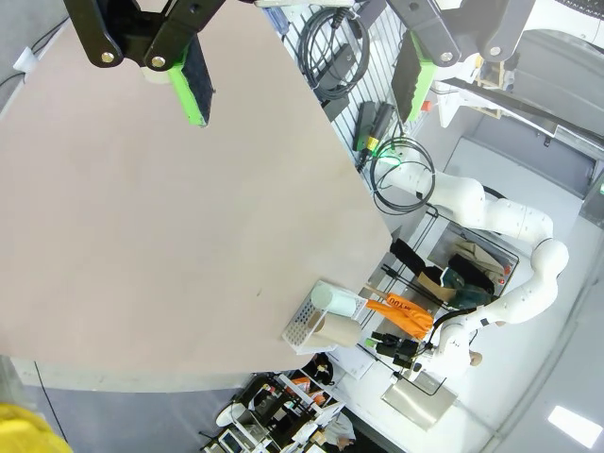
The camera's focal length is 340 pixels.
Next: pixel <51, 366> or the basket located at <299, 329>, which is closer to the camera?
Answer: the basket located at <299, 329>
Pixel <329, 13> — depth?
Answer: about 26 inches
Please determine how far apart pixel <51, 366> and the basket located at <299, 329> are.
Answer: about 55 inches
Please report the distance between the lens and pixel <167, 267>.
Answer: about 20 inches
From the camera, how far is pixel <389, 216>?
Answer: about 138 inches
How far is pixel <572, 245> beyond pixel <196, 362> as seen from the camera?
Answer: about 111 inches
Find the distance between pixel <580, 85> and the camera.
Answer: about 89 inches
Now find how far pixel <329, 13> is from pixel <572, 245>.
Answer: about 181 inches
